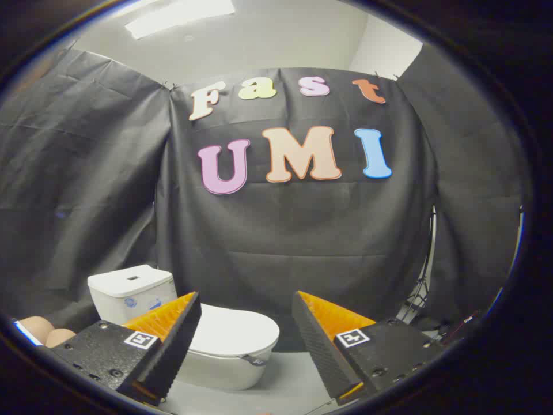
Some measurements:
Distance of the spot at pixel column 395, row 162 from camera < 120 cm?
yep
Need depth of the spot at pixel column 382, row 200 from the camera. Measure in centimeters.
77.3
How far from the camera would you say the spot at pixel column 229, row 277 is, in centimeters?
82.2
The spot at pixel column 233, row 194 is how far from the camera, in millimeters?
872
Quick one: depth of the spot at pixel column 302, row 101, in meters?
0.857
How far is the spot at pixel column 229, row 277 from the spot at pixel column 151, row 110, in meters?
1.261
